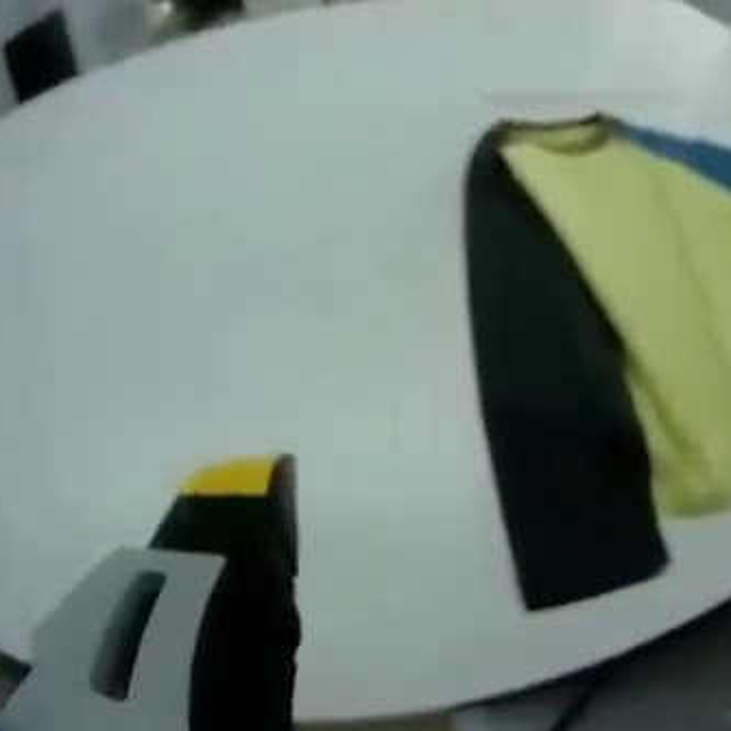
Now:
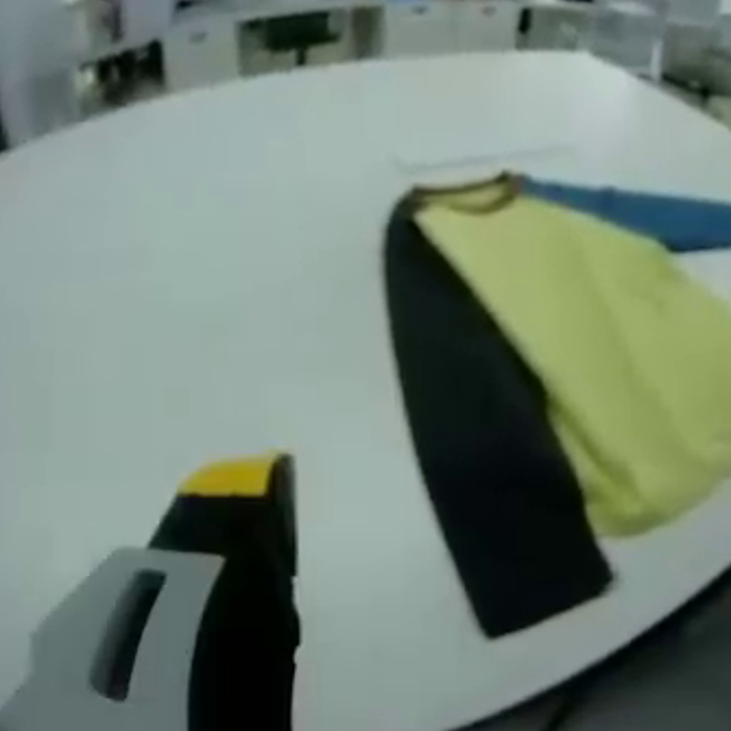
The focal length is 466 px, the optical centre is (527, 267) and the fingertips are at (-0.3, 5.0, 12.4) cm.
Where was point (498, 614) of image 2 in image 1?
[543, 585]
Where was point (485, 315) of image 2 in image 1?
[569, 261]
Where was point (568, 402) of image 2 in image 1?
[646, 365]
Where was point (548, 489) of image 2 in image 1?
[615, 456]
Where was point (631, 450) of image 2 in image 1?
[706, 424]
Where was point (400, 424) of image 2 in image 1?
[468, 370]
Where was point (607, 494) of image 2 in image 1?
[676, 469]
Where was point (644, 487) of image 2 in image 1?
[715, 466]
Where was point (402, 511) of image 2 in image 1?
[458, 464]
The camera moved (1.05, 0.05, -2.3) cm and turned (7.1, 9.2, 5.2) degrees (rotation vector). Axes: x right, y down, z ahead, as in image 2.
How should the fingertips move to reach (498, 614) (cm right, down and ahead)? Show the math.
Same point in image 1: (543, 585)
Lens distortion: too large to triangulate
Depth ≈ 21.5 cm
Right of the camera ≈ -1.7 cm
Down from the camera ≈ 20.2 cm
From the fingertips = (right, down, depth) - fingertips = (-1.7, 20.2, 21.5) - (-0.3, 5.0, 12.4) = (-1.4, 15.2, 9.1) cm
Is that point where the fingertips would close? no
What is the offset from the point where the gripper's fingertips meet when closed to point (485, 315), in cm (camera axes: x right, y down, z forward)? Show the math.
Same point in image 1: (569, 261)
Lens distortion: small
Without the rotation = (569, 261) rotated by (-7.1, -9.2, -5.2) degrees = (496, 319)
Shift in x = 496 - 485 = 11 px
Pixels from centre = 496 - 527 = -31 px
Depth = (focal length * move right - pixels from centre * move ahead) / shift = (466 * 1.05 - (-31) * (-2.3)) / 11 = (489.3 - 71.3) / 11 = 418 / 11 = 38.0 cm
Right of the camera = (x - centre x) * depth / focal length = (485 - 527) * 38.0 / 466 = -3.4 cm
Down from the camera = (y - centre y) * depth / focal length = (315 - 267) * 38.0 / 466 = 3.9 cm
From the fingertips = (right, down, depth) - fingertips = (-3.4, 3.9, 38.0) - (-0.3, 5.0, 12.4) = (-3.1, -1.1, 25.6) cm
Is that point where the fingertips would close? no
